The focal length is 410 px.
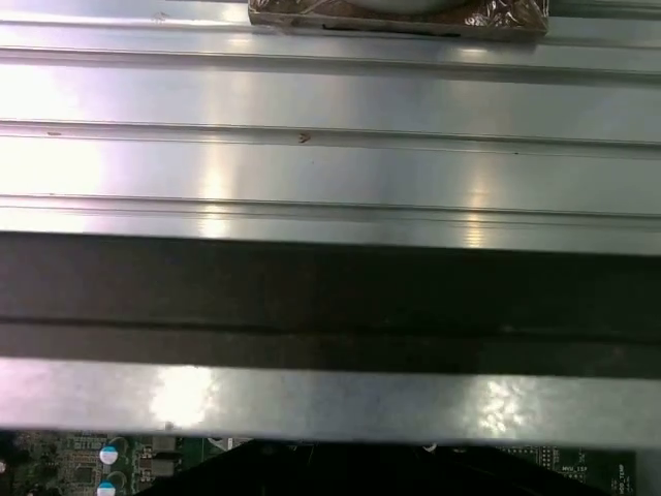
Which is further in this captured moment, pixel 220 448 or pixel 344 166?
pixel 344 166

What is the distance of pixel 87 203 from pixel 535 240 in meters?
0.243

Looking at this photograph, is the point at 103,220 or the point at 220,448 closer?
the point at 220,448

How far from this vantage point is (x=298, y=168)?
22.1cm

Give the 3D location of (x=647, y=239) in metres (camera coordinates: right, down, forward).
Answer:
(0.177, -0.007, 0.225)

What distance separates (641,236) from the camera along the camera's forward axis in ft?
0.738

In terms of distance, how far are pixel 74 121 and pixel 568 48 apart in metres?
0.271

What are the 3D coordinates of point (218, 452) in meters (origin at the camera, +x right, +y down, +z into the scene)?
(-0.049, 0.089, 0.182)

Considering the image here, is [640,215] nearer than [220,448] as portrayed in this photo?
No

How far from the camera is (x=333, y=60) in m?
0.222

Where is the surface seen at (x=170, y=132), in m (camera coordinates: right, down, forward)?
(-0.084, -0.064, 0.219)

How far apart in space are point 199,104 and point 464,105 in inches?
5.62

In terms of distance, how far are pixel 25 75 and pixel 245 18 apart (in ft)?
0.401

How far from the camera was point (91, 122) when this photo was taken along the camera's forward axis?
0.709 feet

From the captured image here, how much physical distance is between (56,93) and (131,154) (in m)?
0.052

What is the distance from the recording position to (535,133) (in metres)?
0.221

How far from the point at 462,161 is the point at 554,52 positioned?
8.0 centimetres

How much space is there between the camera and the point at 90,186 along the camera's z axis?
0.217 meters

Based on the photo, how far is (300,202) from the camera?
21.8 centimetres

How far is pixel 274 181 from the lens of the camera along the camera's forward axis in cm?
22.0

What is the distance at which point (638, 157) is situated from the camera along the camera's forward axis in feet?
0.732
